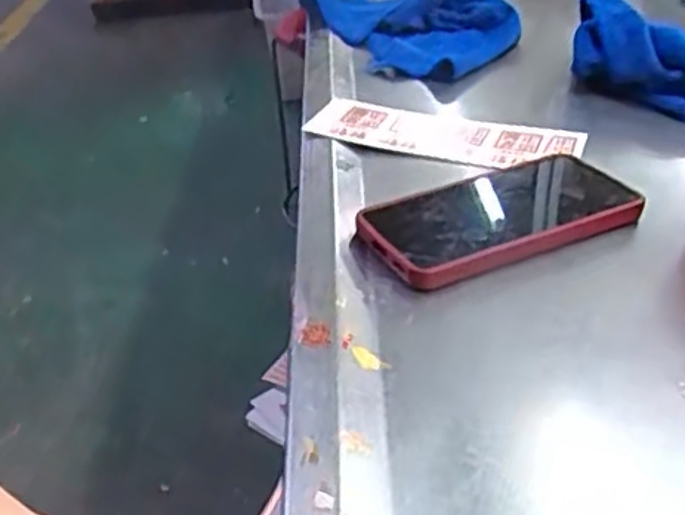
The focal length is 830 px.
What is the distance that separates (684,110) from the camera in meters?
0.674

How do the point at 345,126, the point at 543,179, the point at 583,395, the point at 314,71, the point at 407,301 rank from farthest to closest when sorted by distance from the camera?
1. the point at 314,71
2. the point at 345,126
3. the point at 543,179
4. the point at 407,301
5. the point at 583,395

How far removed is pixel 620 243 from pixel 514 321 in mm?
117

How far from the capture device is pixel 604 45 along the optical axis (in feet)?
2.332

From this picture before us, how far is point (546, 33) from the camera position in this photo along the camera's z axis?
1031 mm

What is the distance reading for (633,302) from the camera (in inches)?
18.20

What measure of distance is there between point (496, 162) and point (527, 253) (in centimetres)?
13.0

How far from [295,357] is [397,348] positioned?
60 mm

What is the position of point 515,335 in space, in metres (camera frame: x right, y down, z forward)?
(0.090, 0.040, 0.434)

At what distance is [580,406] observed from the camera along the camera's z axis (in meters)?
0.407

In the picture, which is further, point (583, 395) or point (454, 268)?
point (454, 268)

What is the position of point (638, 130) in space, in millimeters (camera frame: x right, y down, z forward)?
(238, -102, 676)

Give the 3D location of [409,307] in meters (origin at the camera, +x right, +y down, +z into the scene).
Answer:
(0.037, 0.027, 0.459)

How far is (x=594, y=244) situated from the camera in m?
0.508

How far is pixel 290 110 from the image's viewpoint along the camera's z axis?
2.214 m

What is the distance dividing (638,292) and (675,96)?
277 mm

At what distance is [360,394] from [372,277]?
93mm

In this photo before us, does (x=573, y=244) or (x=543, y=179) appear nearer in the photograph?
(x=573, y=244)

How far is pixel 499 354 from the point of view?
42.8 cm

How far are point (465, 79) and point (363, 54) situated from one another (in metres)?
0.109

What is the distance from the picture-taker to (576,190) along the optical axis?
0.550 m

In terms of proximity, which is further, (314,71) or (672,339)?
(314,71)

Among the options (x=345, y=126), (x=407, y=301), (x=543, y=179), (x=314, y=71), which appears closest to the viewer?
(x=407, y=301)
